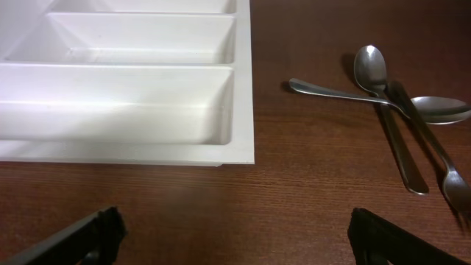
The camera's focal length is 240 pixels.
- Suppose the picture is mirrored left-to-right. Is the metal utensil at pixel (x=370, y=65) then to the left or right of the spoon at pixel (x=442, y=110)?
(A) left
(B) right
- B
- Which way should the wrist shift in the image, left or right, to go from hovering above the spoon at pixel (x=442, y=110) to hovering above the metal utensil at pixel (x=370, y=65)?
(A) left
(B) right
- A
